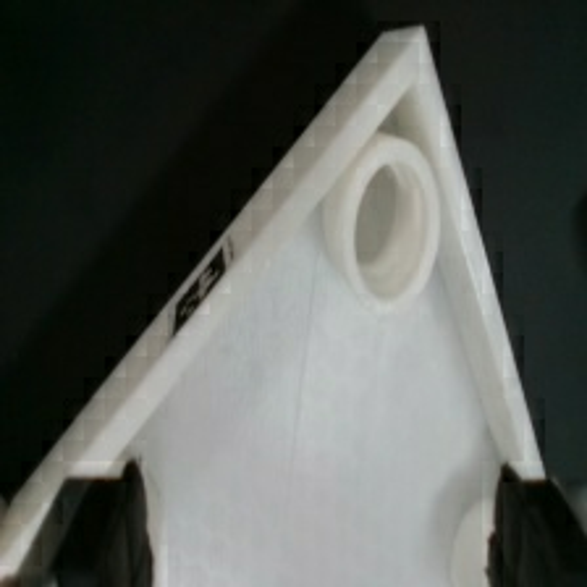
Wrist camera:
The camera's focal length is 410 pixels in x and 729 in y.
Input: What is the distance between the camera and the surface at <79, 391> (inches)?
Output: Roughly 5.8 inches.
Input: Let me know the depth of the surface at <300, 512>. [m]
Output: Roughly 0.173 metres from the viewpoint.
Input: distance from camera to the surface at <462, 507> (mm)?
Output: About 193 millimetres.
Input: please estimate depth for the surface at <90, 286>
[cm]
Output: Around 14.2 centimetres.
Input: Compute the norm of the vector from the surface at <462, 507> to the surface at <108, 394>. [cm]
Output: roughly 15.4 centimetres
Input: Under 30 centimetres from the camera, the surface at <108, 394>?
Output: yes
